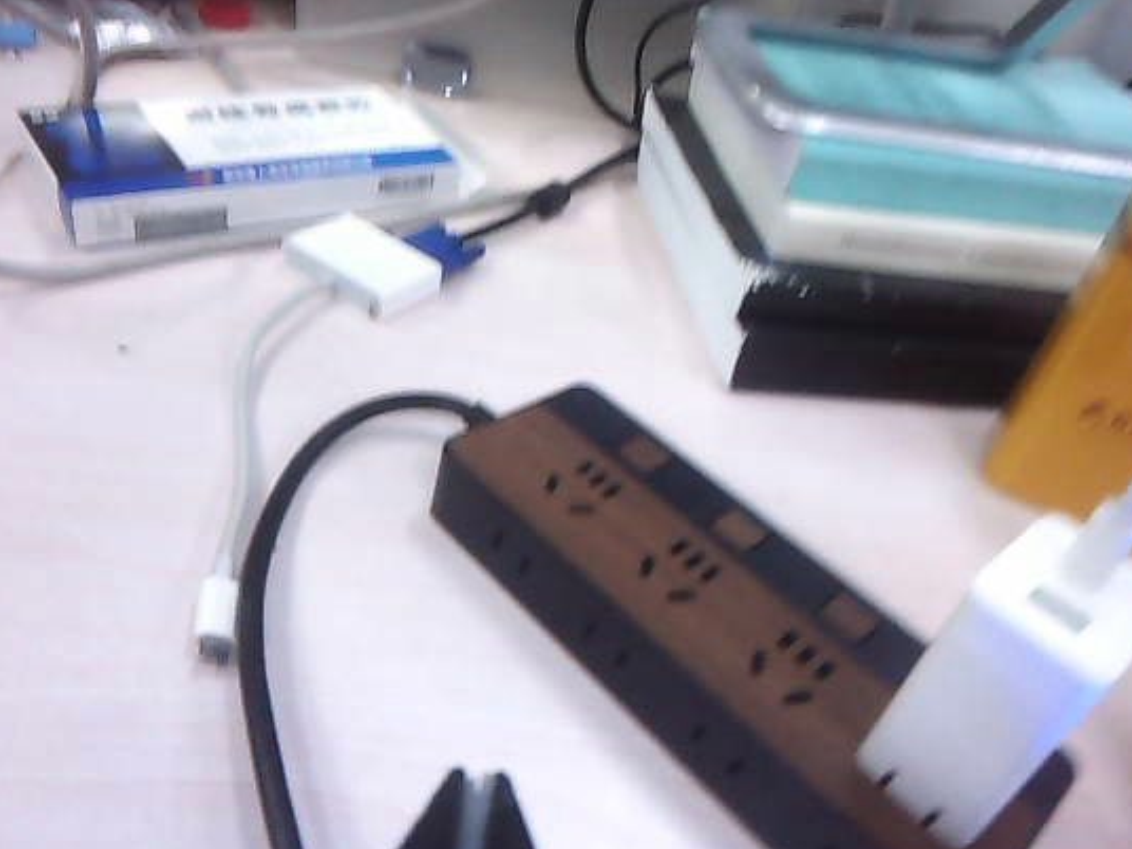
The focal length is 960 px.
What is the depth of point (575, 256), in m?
0.49
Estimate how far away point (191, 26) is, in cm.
63.0
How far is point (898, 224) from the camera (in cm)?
42.4
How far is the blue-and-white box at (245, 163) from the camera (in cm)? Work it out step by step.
Physical span ≈ 19.7 cm
Edges: (49, 177), (459, 149)
Span in pixels = √((459 − 49)² + (177 − 149)²) = 411 px
Depth = focal length × physical span ÷ span in pixels = 960 × 19.7 ÷ 411 = 46.0 cm
